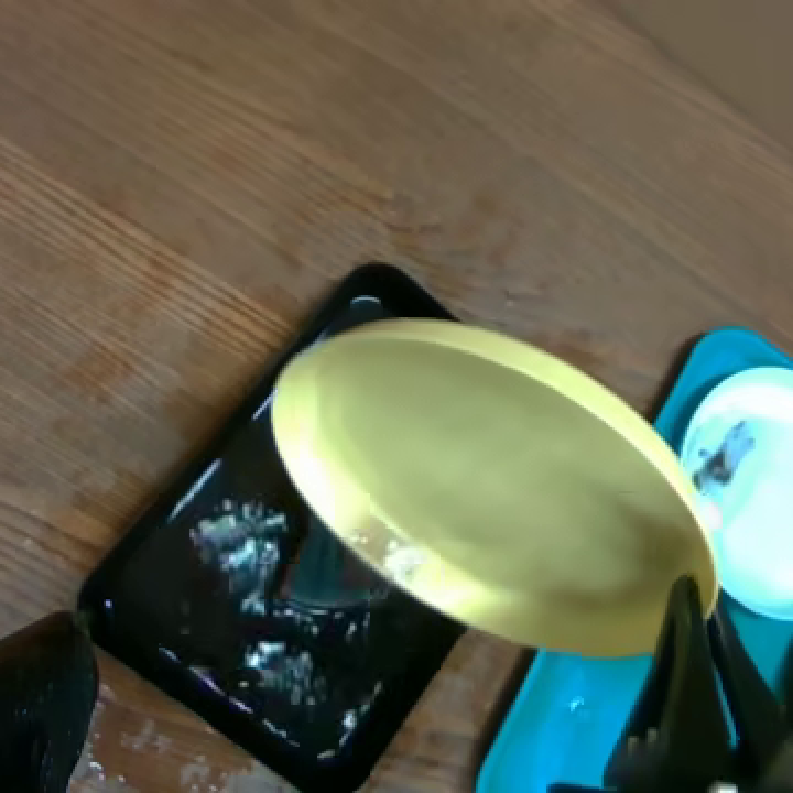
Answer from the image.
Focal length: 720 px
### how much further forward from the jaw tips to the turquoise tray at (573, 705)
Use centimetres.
About 26.6 cm.

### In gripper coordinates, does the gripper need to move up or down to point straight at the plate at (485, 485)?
Down.

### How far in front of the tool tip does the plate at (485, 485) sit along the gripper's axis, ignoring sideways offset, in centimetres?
About 17.3 cm.

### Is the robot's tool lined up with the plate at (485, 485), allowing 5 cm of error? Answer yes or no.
No.

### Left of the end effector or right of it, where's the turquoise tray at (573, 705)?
Right.

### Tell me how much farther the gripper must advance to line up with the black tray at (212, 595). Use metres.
About 0.253 m.

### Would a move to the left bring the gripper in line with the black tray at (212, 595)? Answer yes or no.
Yes.

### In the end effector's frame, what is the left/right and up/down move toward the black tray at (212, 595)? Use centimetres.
Left: 13.5 cm, down: 21.5 cm.

